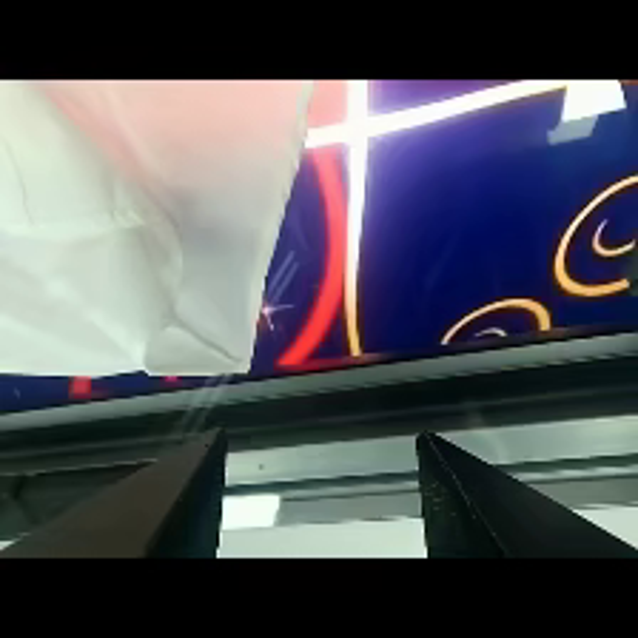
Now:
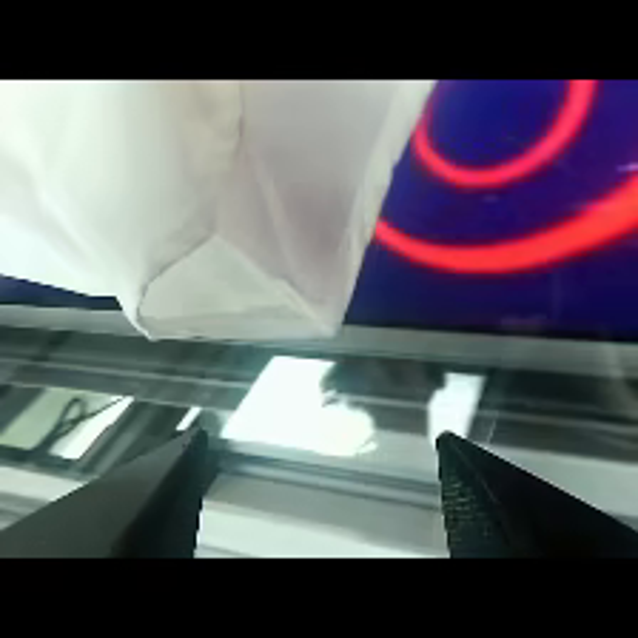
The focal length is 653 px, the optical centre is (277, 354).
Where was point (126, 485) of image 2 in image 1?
on the gripper
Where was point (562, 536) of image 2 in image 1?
on the gripper
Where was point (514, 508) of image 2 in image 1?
on the gripper
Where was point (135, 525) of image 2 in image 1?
on the gripper
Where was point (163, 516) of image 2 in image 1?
on the gripper
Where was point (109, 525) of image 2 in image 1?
on the gripper
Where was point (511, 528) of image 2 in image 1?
on the gripper
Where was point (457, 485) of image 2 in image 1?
on the gripper
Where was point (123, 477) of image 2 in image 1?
on the gripper
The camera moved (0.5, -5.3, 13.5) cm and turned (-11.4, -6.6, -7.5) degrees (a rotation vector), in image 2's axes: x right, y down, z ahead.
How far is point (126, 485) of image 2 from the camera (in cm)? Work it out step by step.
In image 1: it moves with the camera, so can't triangulate
Depth ≈ 12.7 cm
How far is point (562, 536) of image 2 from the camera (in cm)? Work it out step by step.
In image 1: it moves with the camera, so can't triangulate
Depth ≈ 10.9 cm
